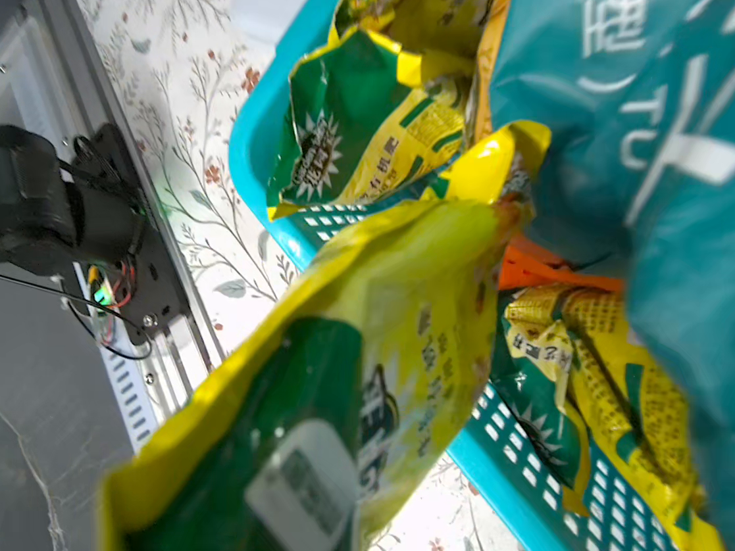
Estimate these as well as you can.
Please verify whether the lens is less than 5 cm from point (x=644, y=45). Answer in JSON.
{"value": false}
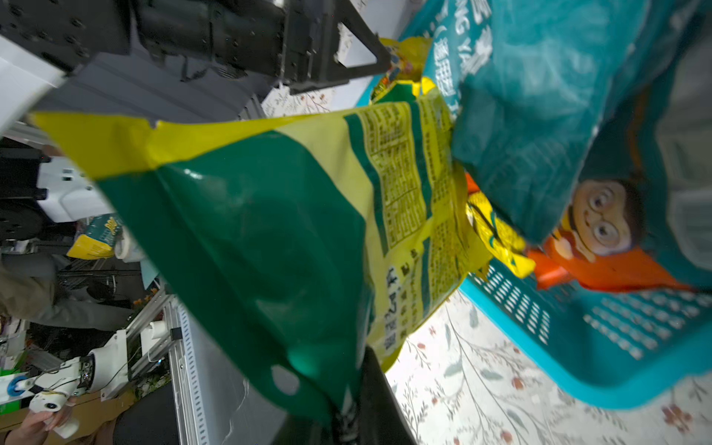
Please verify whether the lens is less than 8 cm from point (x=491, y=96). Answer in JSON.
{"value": false}
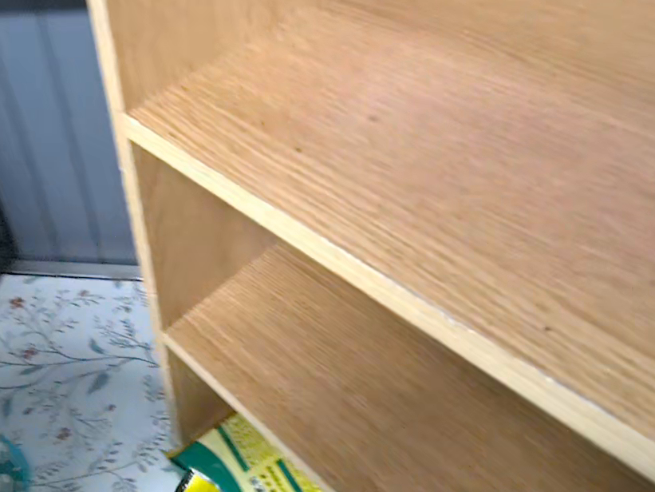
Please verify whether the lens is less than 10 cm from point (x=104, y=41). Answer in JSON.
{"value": false}
